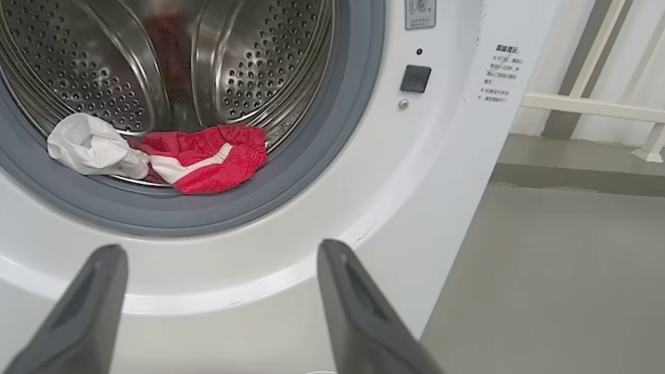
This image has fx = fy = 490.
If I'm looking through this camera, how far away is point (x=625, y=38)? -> 1600 millimetres.
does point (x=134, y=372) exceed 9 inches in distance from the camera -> yes
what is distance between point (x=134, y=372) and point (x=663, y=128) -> About 1781 millimetres apart.
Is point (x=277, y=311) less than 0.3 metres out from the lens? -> no
